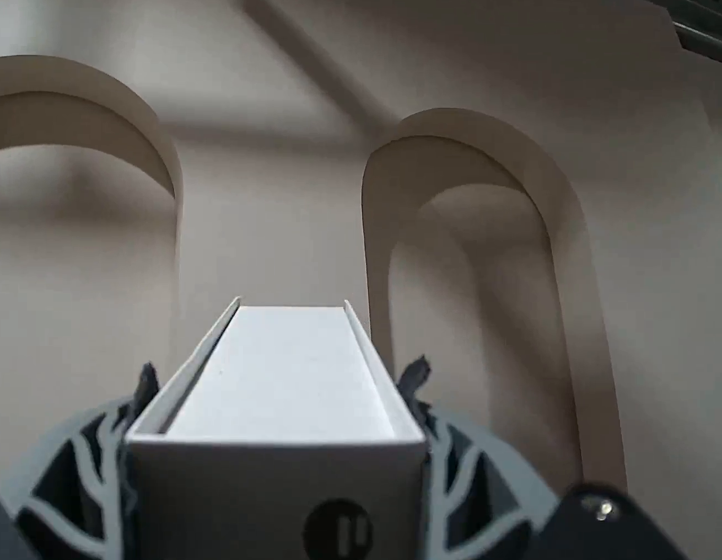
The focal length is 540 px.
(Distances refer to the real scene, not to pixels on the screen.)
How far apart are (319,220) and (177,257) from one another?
0.39 metres

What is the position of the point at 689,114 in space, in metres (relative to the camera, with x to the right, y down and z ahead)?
(1.378, -0.671, 2.207)

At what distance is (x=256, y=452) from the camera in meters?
0.08

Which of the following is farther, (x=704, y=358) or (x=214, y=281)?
(x=704, y=358)

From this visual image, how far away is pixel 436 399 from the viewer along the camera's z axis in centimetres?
165.1

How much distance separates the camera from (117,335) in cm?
134.6

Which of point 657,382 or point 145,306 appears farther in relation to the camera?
point 657,382

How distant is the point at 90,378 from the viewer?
1.29m

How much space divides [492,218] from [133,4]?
135.3 centimetres

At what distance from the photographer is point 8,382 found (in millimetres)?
1213

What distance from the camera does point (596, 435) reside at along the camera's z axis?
171.6cm

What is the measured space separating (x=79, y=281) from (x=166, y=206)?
326mm

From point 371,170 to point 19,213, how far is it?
1086 millimetres

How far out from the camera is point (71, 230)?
1.36m

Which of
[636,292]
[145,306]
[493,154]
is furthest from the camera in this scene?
[493,154]

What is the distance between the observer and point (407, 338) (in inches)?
65.71

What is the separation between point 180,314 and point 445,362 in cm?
83.9

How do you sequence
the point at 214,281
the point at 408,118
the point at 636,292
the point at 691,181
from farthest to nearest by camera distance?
the point at 691,181, the point at 636,292, the point at 408,118, the point at 214,281

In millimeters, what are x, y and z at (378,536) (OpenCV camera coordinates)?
(3, 38, 81)

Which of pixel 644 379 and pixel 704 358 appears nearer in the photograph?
pixel 644 379

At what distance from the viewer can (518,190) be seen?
1.99 meters

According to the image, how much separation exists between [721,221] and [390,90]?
4.658 feet

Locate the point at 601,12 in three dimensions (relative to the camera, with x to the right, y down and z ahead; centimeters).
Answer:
(102.7, -109.8, 218.8)
